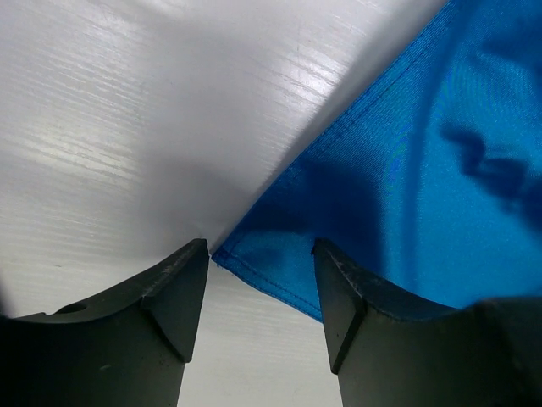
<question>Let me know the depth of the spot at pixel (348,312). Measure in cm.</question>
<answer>8.8 cm.</answer>
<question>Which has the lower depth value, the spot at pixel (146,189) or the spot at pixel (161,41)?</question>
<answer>The spot at pixel (161,41), I think.</answer>
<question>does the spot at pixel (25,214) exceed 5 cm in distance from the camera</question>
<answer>Yes</answer>
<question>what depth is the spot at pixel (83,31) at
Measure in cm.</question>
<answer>10.8 cm.</answer>
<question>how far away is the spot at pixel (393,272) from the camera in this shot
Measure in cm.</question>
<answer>The depth is 18.0 cm.</answer>
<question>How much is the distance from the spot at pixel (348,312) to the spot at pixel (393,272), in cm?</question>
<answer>It's about 10.4 cm.</answer>
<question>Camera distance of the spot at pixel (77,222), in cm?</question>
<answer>It's roughly 13.5 cm from the lens.</answer>
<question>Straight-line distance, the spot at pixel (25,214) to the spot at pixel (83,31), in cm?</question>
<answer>Roughly 7.3 cm in a straight line.</answer>
